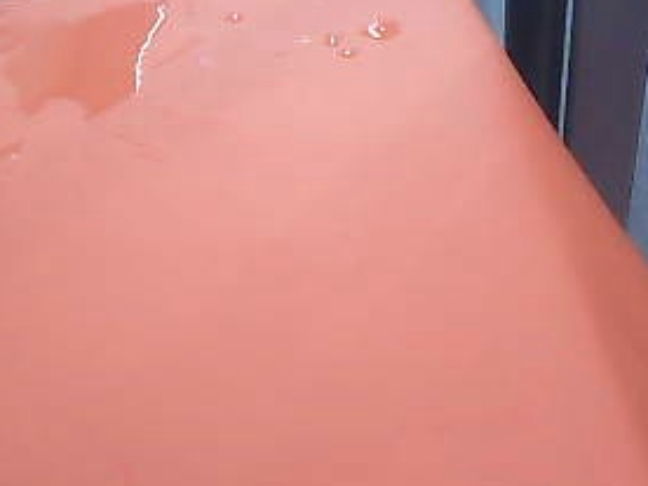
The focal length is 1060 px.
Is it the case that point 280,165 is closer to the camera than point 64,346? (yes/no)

no

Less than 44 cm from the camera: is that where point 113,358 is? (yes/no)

yes

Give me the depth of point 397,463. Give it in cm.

29.2

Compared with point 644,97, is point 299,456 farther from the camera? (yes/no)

no

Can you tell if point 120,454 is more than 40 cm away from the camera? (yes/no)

no

